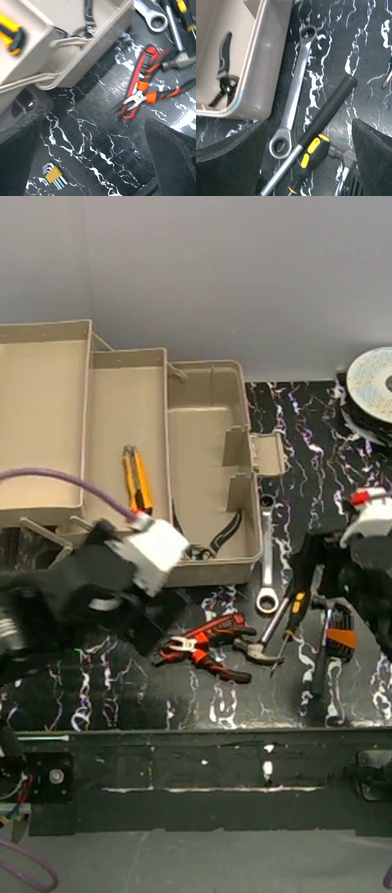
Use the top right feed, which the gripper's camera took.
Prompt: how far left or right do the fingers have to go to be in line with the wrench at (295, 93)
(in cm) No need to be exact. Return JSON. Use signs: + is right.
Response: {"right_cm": -2}

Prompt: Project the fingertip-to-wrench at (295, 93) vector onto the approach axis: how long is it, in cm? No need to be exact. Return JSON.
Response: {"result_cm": 11}

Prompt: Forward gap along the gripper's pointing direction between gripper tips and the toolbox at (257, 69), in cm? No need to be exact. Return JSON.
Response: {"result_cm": 9}

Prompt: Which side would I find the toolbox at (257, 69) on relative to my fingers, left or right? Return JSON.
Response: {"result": "left"}

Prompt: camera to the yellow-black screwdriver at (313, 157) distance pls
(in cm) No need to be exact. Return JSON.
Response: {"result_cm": 23}

